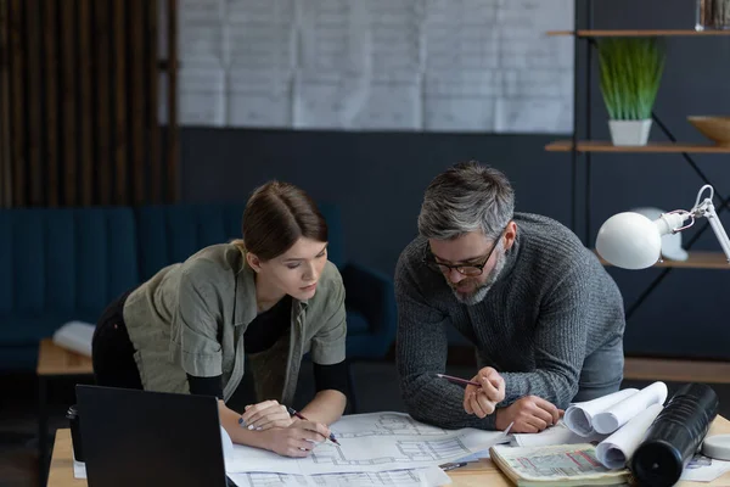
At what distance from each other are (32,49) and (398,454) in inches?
155

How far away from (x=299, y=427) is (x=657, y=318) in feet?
12.1

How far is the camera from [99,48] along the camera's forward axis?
18.0 feet

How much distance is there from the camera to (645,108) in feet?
15.2

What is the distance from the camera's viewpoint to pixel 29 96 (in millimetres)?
5453

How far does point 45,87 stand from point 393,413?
3621 millimetres

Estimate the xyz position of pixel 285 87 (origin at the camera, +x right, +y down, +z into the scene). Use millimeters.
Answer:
(-405, -794, 5617)

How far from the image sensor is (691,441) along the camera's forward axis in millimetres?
1971

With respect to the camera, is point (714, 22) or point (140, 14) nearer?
point (714, 22)

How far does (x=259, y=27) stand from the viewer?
5.59m

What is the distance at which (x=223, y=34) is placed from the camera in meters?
5.59

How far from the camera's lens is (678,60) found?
17.3 feet

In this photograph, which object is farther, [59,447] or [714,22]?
[714,22]

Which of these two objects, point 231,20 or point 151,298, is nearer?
point 151,298

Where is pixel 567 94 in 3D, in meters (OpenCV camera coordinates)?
(1.00, -0.73, 5.45)

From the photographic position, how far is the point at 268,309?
100 inches

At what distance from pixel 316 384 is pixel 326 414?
0.61 feet

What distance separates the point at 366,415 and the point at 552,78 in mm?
3403

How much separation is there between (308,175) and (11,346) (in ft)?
5.93

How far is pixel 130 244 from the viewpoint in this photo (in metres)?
5.14

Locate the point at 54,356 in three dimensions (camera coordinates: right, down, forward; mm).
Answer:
(-1153, 418, 4105)

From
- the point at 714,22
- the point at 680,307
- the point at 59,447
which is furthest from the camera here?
the point at 680,307

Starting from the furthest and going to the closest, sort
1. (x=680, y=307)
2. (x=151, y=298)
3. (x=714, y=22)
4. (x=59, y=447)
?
(x=680, y=307)
(x=714, y=22)
(x=151, y=298)
(x=59, y=447)
